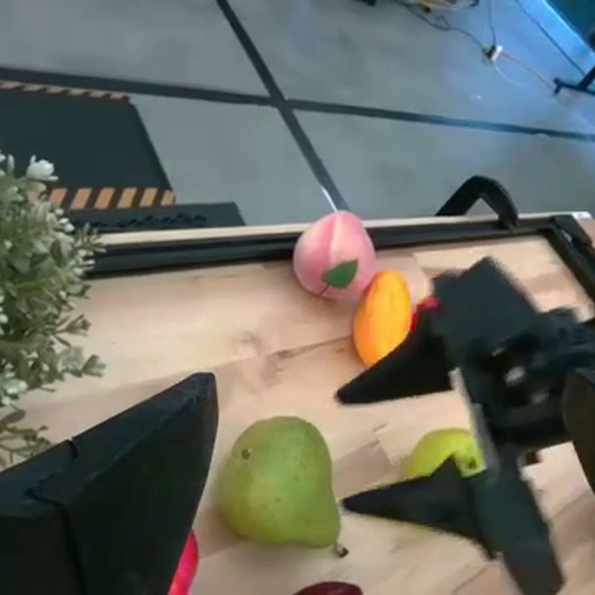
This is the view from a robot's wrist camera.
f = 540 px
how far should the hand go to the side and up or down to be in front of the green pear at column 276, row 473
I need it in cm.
5.1 centimeters to the left and 15.6 centimeters down should do it.
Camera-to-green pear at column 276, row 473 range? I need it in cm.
Maybe 33.0 centimeters.
